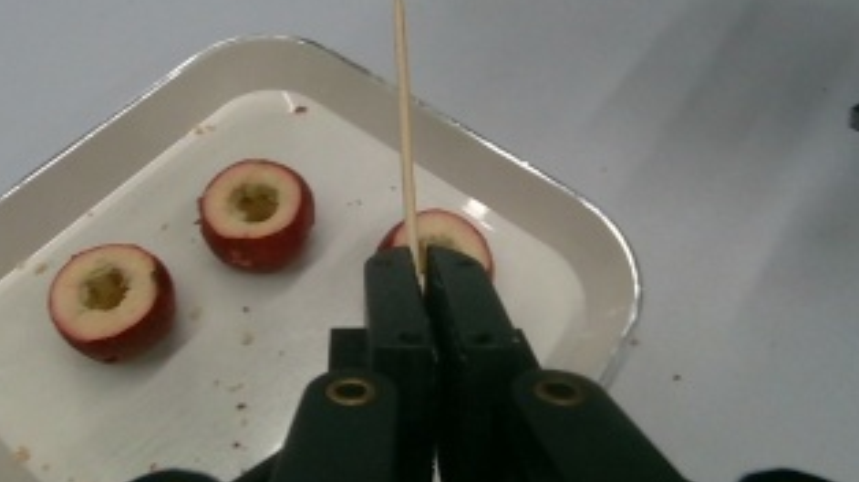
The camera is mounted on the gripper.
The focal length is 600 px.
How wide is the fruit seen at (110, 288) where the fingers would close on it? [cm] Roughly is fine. ~3 cm
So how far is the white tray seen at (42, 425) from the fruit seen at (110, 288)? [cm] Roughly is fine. ~4 cm
